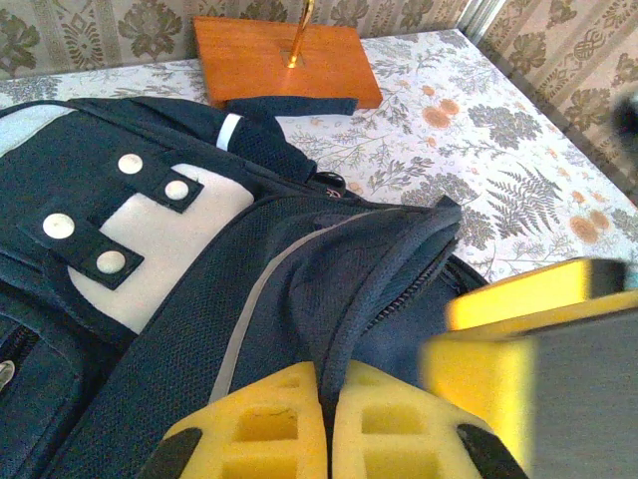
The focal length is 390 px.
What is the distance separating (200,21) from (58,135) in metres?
0.267

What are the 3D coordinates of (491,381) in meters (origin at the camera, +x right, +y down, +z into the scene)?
(0.043, 0.036, 0.098)

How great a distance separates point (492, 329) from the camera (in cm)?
10.9

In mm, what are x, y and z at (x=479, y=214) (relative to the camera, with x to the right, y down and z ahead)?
(183, -30, 450)

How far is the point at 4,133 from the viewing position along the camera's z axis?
0.765ft

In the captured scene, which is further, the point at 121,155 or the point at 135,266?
the point at 121,155

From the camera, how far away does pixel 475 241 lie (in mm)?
425

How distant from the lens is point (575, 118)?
635 millimetres

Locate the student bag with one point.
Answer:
(329, 268)

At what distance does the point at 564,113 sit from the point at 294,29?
0.475 m

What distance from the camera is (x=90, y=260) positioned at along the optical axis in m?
0.208

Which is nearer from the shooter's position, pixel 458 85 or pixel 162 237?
pixel 162 237

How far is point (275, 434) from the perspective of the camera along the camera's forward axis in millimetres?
71

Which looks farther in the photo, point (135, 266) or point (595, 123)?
point (595, 123)

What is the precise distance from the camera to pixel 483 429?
0.203ft

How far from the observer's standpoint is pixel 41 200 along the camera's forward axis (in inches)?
8.48

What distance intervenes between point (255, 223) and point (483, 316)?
0.134 m
